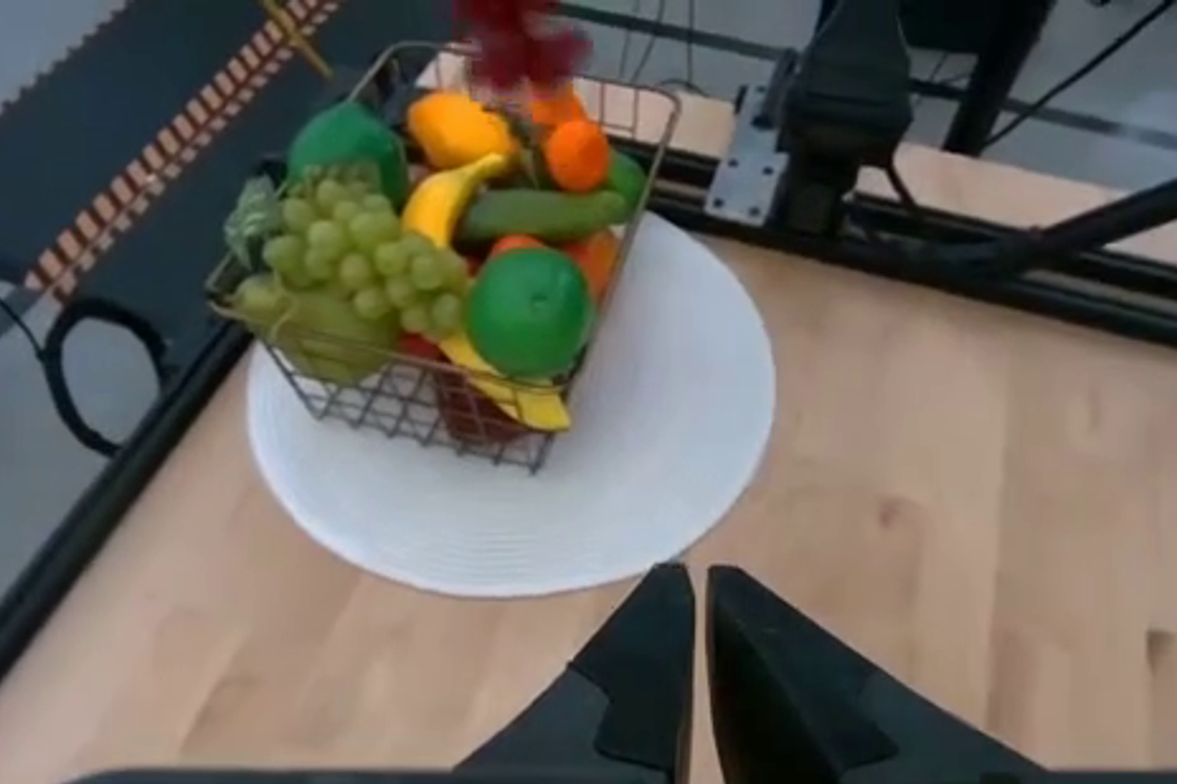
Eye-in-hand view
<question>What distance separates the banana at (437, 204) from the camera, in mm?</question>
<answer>506 millimeters.</answer>
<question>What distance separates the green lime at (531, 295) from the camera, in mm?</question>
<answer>403 millimeters.</answer>
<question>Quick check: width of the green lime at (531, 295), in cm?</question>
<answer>6.3 centimeters.</answer>
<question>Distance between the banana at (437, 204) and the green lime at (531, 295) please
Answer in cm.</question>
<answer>14.6 centimeters.</answer>
